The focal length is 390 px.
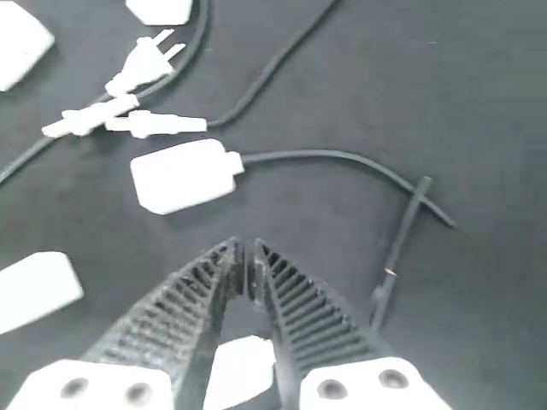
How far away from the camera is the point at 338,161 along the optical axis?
8.59 inches

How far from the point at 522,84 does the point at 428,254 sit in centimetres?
10.7

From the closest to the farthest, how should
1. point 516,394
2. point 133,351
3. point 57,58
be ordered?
1. point 133,351
2. point 516,394
3. point 57,58

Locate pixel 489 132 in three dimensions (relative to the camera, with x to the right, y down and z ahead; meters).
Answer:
(0.119, -0.036, 0.211)

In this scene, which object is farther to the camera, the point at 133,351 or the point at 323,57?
the point at 323,57

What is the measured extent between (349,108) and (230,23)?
9.0 cm

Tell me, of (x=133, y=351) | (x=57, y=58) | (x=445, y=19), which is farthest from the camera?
(x=57, y=58)

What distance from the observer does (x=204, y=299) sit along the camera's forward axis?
0.10 metres

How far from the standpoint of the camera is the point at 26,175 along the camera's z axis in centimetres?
23.9

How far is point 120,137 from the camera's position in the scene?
0.24m

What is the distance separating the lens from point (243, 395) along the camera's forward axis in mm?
204

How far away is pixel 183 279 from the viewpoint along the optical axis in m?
0.11

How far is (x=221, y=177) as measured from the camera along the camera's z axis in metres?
0.21

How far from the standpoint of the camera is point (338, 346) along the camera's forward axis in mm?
88

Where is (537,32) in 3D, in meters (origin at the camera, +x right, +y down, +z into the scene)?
(0.149, -0.093, 0.215)

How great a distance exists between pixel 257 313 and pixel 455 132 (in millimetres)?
146

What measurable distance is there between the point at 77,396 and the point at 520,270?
0.21 metres

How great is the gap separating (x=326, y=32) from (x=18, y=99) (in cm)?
19.7

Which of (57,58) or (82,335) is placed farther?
(57,58)

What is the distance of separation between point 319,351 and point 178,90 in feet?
0.62

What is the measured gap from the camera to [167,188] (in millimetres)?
209

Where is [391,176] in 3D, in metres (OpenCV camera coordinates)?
(0.067, -0.013, 0.213)

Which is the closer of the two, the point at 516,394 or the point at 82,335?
the point at 516,394
